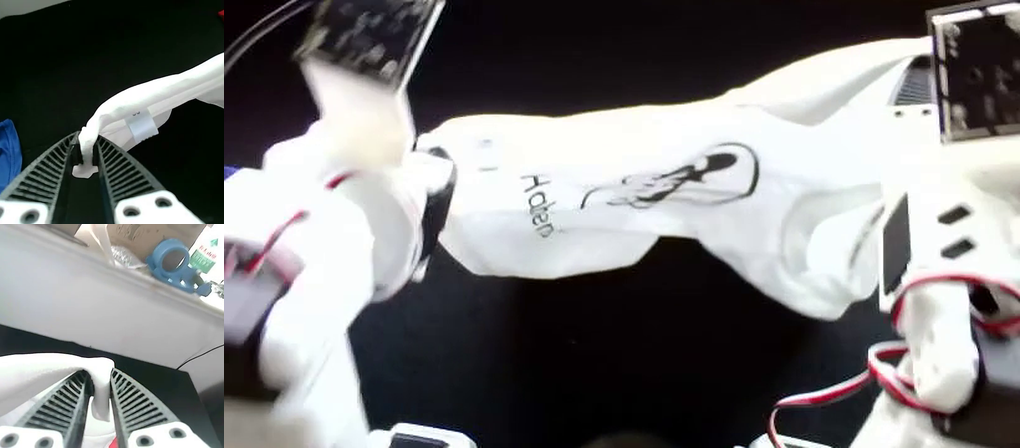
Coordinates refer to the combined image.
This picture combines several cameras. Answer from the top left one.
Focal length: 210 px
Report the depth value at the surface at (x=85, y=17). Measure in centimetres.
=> 53.1
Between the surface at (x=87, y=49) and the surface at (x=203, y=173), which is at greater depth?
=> surface at (x=87, y=49)
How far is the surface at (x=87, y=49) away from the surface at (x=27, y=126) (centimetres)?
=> 21.8
